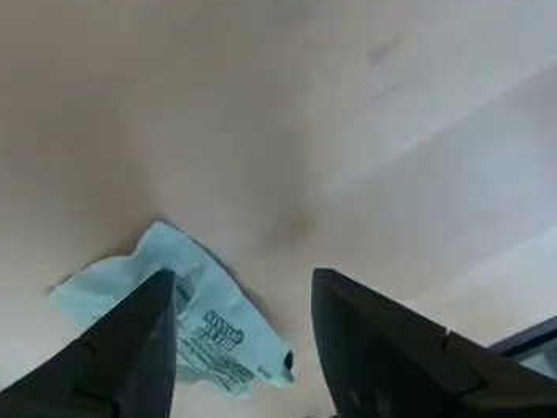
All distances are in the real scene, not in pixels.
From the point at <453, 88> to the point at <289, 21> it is 3.8 centimeters.
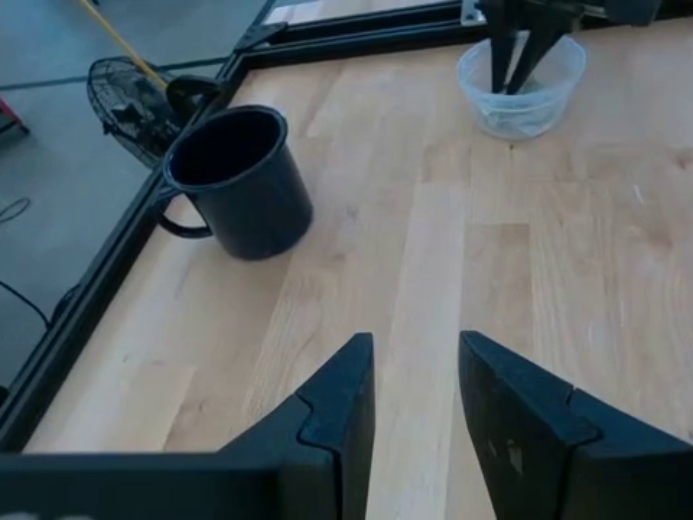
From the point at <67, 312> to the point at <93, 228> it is 193.4 centimeters.
